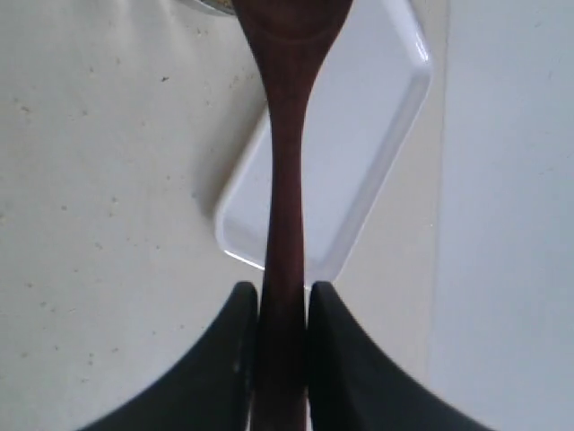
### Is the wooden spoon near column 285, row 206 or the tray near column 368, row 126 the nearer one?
wooden spoon

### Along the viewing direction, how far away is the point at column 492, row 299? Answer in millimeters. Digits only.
622

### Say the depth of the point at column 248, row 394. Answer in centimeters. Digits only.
8.9

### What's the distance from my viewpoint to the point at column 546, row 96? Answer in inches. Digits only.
17.5

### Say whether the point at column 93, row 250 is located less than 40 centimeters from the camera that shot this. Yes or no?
yes

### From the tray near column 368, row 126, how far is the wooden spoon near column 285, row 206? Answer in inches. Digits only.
12.6

